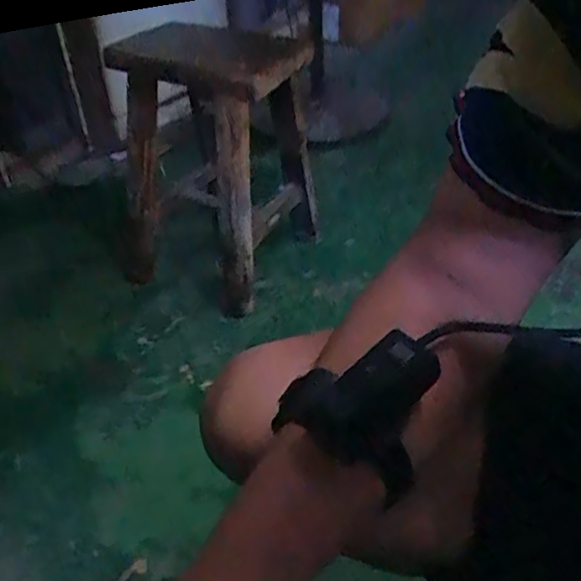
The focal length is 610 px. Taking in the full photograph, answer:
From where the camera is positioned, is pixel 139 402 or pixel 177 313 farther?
pixel 177 313

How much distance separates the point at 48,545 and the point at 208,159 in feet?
2.353

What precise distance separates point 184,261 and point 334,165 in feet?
1.632

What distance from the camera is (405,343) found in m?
0.305

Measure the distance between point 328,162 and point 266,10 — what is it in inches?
30.61

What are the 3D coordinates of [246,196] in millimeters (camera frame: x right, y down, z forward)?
(-72, -154, 1008)

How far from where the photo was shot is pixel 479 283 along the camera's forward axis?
0.357 metres

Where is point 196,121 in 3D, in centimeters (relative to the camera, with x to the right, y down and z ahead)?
(-18.1, -32.6, 118.4)

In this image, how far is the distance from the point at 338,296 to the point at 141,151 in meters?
0.455

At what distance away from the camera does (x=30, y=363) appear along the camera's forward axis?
124.0cm

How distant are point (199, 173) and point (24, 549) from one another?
728 millimetres

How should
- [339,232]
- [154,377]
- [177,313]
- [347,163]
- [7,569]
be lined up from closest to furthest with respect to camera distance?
[7,569] → [154,377] → [177,313] → [339,232] → [347,163]

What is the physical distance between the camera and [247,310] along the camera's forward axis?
1.124m

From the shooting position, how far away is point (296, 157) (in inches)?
46.03

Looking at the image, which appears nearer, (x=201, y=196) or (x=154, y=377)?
(x=154, y=377)

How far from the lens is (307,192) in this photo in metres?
1.229

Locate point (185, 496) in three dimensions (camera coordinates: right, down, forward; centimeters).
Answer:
(-14.5, 28.3, 84.4)

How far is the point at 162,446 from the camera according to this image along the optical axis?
912 millimetres

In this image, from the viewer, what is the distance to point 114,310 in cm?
114.4

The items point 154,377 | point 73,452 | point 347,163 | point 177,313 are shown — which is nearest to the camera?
point 73,452

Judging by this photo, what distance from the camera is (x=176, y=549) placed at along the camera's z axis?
2.578ft

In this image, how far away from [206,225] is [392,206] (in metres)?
0.439

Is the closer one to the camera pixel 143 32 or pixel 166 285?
pixel 143 32
